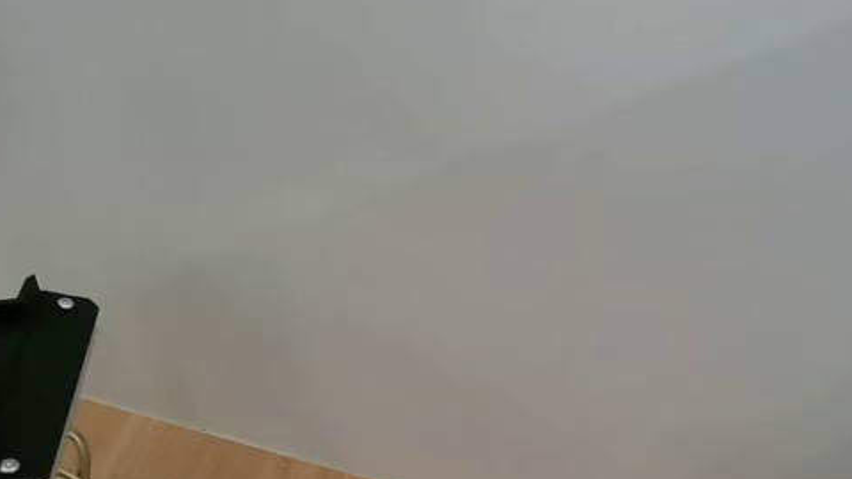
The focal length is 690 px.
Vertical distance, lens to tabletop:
465mm
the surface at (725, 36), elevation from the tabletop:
393mm
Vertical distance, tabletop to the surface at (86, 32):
309mm
